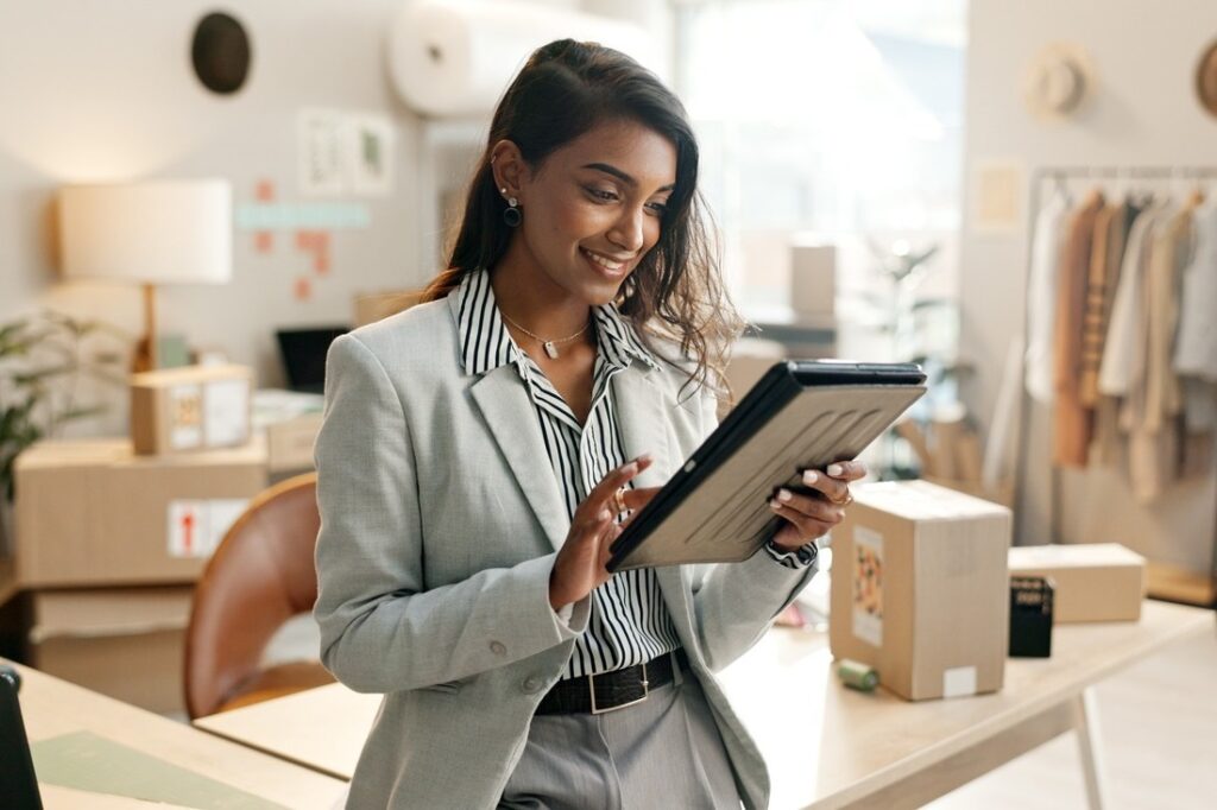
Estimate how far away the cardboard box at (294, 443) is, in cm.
497.7
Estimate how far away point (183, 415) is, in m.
4.484
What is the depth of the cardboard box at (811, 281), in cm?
662.1
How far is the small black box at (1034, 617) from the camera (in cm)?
241.6
